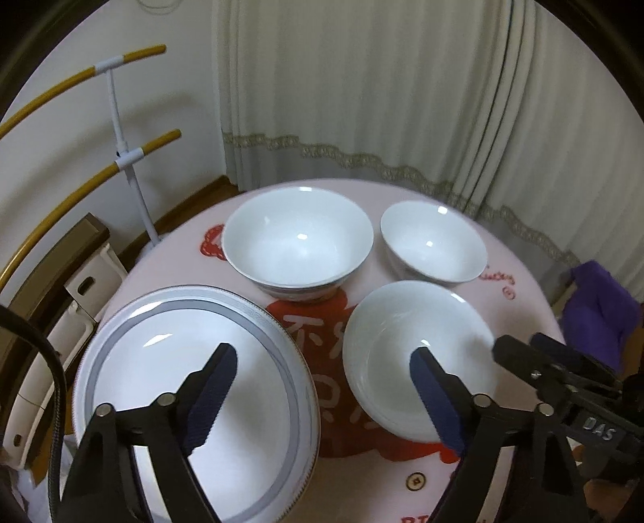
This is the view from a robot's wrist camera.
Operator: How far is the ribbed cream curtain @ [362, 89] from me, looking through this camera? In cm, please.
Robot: About 90.9 centimetres.
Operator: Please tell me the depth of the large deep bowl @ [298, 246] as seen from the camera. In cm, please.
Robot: About 32.4 centimetres.
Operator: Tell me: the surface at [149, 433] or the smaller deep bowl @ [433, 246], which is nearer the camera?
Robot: The surface at [149, 433].
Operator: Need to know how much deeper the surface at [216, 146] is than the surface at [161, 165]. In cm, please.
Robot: About 31.3 centimetres.
